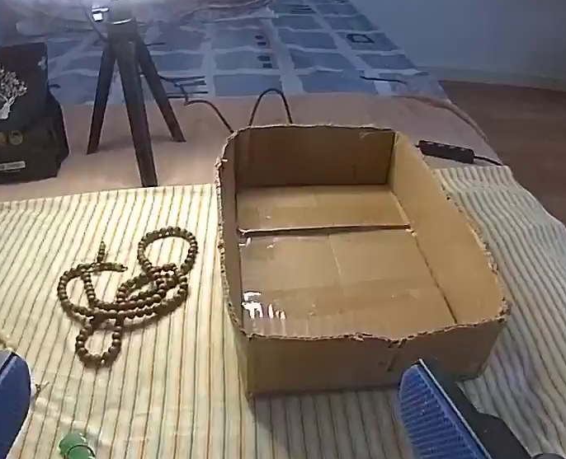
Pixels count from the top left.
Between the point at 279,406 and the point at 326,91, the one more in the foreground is the point at 279,406.
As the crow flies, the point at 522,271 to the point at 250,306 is 9.4 inches.
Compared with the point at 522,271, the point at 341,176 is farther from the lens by 3.5 inches.
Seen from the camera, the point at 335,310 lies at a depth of 14.2 inches.
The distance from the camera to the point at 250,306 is 14.1 inches.
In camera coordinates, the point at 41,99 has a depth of 19.1 inches.
